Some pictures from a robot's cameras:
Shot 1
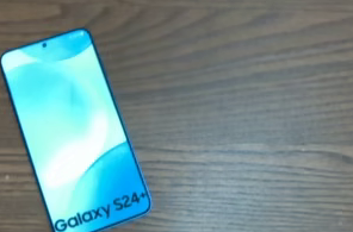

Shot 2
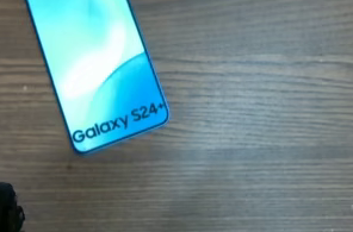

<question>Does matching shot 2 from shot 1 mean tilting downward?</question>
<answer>Yes.</answer>
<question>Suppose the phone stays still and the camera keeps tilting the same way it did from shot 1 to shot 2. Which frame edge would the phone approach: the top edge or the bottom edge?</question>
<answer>The top edge.</answer>
